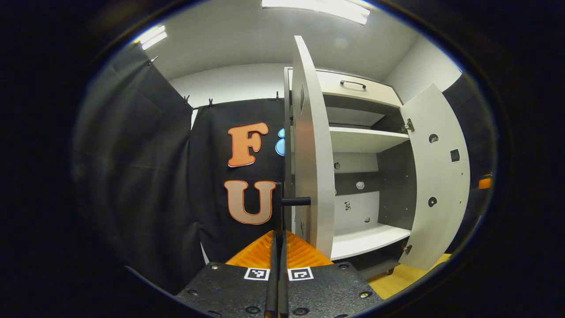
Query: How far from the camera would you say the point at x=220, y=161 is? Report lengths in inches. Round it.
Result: 32 inches.
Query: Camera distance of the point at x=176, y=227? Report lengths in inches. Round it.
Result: 23 inches.
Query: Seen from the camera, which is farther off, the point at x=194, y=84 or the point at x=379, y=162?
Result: The point at x=194, y=84.
